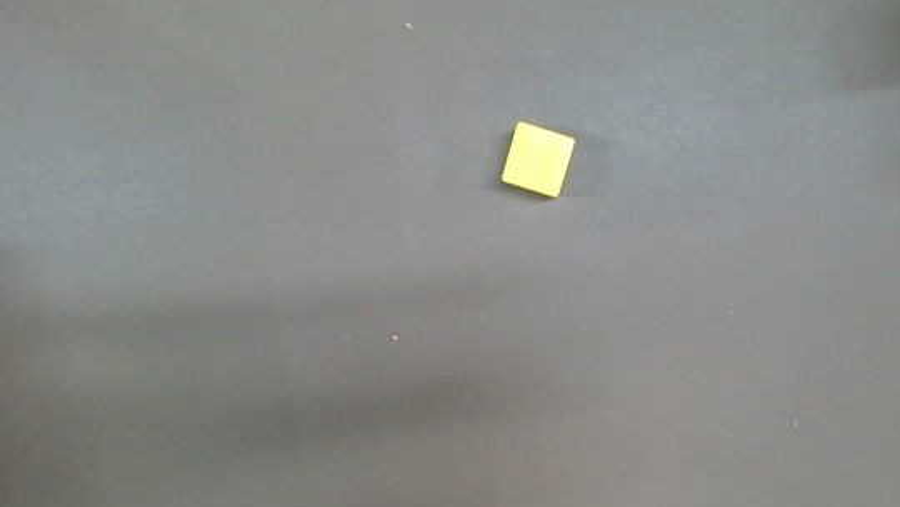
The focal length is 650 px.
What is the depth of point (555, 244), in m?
0.589
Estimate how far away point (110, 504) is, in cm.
64.2
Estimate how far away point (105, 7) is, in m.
0.549
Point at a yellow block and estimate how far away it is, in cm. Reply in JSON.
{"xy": [539, 157], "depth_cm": 53.0}
